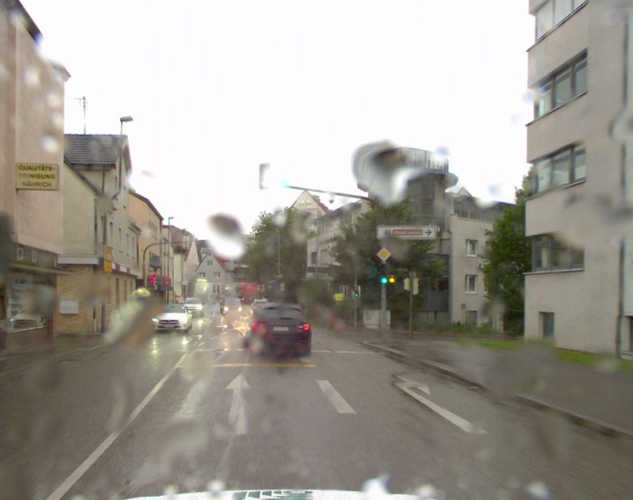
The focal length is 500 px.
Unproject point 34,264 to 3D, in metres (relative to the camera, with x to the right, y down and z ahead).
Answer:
(-8.08, 0.40, 13.46)

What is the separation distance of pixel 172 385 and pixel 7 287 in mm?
7790

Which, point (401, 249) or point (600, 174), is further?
point (401, 249)

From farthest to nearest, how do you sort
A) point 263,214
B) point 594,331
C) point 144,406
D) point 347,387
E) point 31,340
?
point 263,214 → point 594,331 → point 31,340 → point 347,387 → point 144,406

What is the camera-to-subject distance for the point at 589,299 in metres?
17.3

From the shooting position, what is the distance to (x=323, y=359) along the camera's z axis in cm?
1324

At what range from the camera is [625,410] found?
6.75 meters

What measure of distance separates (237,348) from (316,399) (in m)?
8.43

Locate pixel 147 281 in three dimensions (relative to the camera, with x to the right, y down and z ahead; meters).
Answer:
(-14.32, 2.61, 40.30)

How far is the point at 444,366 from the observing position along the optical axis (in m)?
11.5

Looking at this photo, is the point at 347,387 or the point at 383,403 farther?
the point at 347,387

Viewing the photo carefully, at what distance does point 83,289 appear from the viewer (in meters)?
21.9

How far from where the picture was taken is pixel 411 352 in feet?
47.3

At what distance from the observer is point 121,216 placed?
28.6 metres

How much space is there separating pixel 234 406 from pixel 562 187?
1588 centimetres

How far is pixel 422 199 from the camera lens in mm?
45085

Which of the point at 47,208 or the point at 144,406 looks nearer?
the point at 144,406

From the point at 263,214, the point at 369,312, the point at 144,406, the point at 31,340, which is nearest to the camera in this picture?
the point at 144,406

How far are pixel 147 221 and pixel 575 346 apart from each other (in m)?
33.2

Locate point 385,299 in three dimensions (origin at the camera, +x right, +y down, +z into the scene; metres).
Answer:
(5.04, 3.84, 38.88)

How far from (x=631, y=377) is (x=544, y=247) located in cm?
1148

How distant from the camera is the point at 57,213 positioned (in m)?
16.7

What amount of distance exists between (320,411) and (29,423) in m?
3.85
